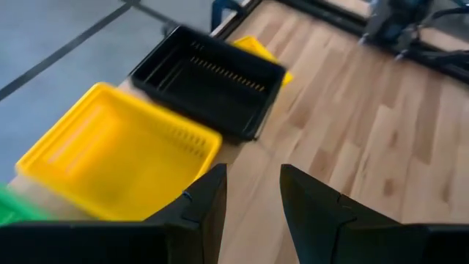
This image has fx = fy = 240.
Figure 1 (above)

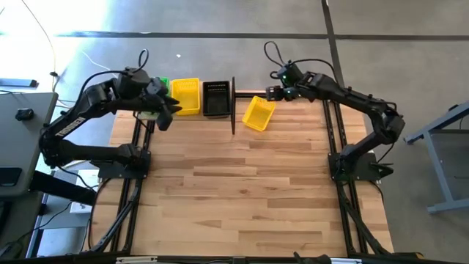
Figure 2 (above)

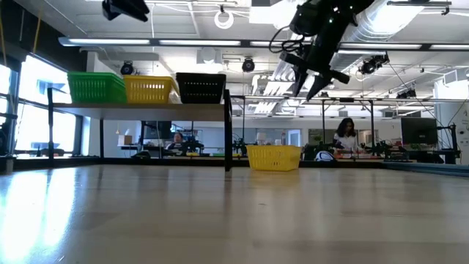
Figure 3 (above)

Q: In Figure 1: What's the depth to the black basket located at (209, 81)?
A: roughly 34.6 centimeters
